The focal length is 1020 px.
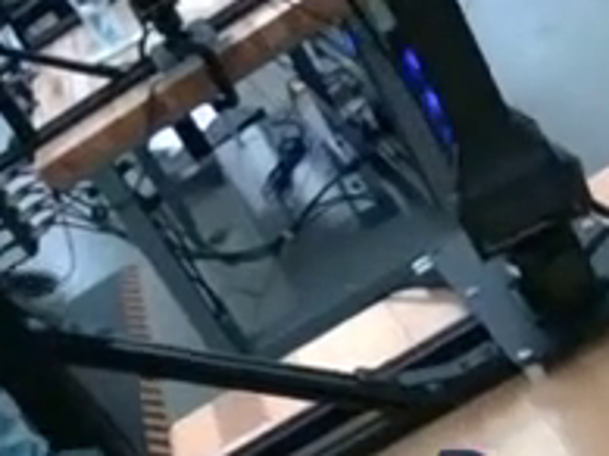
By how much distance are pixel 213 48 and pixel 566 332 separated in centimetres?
132.4

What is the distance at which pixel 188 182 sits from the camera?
335.0cm

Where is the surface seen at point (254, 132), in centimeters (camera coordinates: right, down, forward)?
(-17.7, -31.1, 342.1)

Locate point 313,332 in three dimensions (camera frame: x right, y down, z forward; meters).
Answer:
(0.014, 0.228, 2.193)

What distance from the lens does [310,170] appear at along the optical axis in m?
2.953

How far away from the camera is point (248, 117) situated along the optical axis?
3459 mm

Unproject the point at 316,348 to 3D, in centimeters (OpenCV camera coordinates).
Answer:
(0.9, 11.1, 93.5)

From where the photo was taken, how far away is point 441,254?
91.8 cm

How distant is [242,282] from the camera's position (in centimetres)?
257.0

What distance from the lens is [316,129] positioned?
3.075 meters

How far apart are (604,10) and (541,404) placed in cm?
281.6

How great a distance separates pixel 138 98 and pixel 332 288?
2.114 feet

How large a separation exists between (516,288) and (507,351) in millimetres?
59

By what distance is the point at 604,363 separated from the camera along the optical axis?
0.744 meters

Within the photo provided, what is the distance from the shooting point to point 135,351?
0.708m

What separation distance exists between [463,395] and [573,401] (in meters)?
0.085

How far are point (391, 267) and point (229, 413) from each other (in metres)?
1.389

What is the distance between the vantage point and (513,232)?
0.739 m
